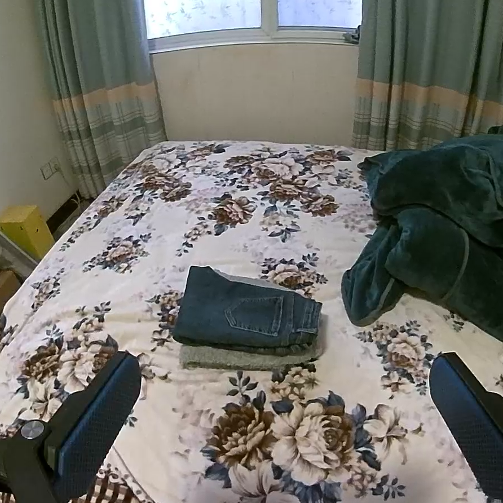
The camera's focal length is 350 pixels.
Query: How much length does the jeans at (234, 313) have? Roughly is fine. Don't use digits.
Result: thirty centimetres
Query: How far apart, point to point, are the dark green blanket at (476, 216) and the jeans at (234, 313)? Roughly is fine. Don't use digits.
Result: sixty-two centimetres
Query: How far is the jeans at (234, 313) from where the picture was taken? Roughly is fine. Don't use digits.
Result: seventy-three centimetres
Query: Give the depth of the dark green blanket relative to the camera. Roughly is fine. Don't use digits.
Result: seventy-five centimetres
